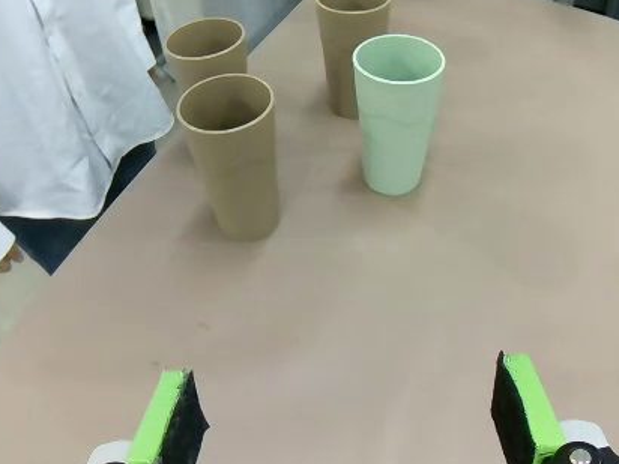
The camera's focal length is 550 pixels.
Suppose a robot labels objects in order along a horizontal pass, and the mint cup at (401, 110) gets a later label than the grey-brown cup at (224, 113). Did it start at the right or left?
Left
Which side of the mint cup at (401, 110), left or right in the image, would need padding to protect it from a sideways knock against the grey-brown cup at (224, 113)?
Left
